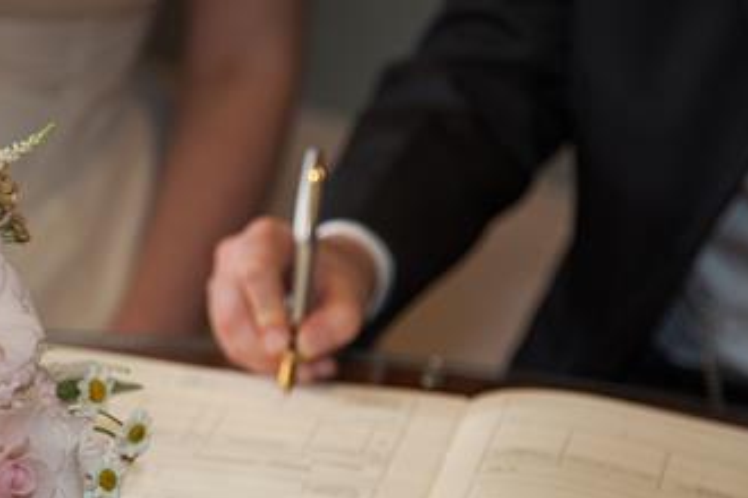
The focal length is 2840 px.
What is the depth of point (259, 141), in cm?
215.7
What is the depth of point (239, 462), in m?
1.411
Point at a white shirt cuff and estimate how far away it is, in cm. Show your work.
Position in the image: (375, 254)
Edge pixels: (343, 220), (388, 295)
Size in the image = √((388 − 343)² + (295 − 220)²) = 87 px
Actual size ≈ 5.5 cm
Distance = focal length × actual size / size in the image = 2840 × 5.5 / 87 = 179.5 cm
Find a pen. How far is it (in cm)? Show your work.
Position in the image: (302, 256)
Edge pixels: (286, 390), (313, 148)
Size in the image = √((313 − 286)² + (390 − 148)²) = 244 px
Actual size ≈ 13.3 cm
Distance = focal length × actual size / size in the image = 2840 × 13.3 / 244 = 154.8 cm
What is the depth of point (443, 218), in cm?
184.5
